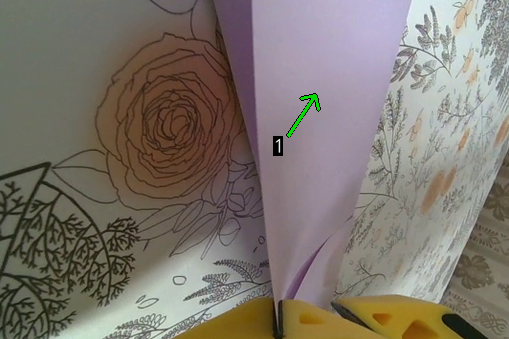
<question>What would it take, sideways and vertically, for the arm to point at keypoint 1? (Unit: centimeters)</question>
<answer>1.1 right, 4.7 up</answer>
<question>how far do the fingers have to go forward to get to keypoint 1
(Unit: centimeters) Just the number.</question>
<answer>4.1</answer>
